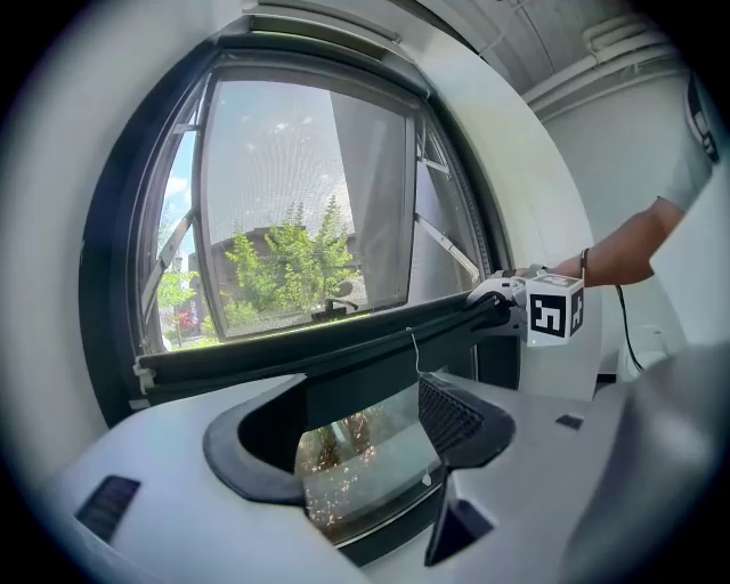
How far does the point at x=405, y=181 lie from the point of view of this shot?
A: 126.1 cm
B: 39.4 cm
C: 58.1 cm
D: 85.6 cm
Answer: C
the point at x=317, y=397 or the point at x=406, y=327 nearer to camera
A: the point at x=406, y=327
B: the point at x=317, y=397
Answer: B
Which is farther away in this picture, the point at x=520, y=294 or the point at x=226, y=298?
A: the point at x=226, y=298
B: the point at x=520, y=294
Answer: A
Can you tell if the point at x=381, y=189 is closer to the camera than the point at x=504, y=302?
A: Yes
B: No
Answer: B
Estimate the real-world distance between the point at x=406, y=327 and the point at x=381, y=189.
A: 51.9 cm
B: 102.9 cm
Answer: A
